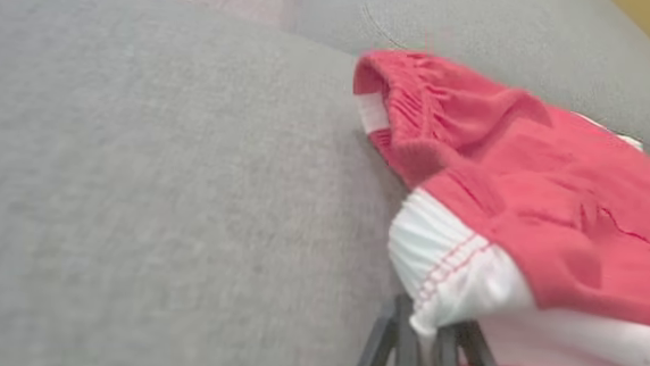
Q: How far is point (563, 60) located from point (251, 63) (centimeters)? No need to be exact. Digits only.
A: 41
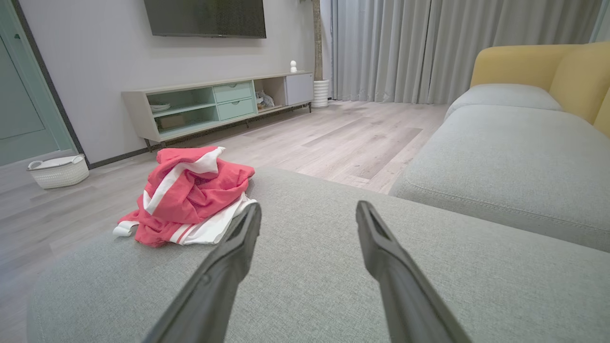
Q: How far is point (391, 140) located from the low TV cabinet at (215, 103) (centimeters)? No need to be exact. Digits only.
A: 154
